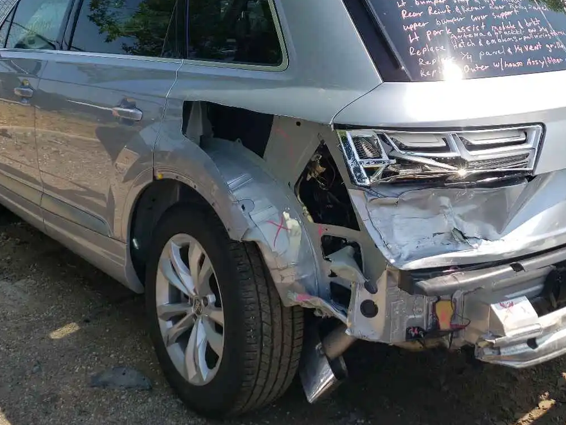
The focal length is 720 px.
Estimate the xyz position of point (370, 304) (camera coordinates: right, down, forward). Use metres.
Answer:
(0.26, 0.28, 2.16)

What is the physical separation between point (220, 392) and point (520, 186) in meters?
1.32

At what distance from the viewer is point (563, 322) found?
2238 mm

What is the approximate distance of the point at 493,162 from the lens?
208cm

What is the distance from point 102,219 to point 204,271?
2.90 ft

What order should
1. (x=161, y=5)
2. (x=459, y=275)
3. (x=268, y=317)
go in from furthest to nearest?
(x=161, y=5) > (x=268, y=317) > (x=459, y=275)

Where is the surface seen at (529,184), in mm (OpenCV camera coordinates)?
(763, -84, 2171)

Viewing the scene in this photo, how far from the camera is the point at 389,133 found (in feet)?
6.74

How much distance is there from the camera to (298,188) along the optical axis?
2352 mm

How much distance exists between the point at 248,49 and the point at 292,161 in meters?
0.54

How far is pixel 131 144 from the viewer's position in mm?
3019

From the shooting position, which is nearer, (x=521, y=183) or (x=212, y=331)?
(x=521, y=183)

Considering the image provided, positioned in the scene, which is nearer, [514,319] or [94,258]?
[514,319]

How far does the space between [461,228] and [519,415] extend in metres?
1.17

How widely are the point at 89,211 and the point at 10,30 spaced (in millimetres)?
1591

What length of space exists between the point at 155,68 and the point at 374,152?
1290 millimetres

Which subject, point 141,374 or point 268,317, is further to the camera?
point 141,374

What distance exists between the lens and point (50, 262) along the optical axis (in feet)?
14.9

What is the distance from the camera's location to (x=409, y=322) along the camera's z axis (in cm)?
216

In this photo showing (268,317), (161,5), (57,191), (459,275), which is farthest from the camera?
(57,191)

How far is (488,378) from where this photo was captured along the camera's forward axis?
312cm

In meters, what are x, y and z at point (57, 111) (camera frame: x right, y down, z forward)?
(-1.10, -0.50, 3.58)

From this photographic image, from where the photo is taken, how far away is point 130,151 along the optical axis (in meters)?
3.03
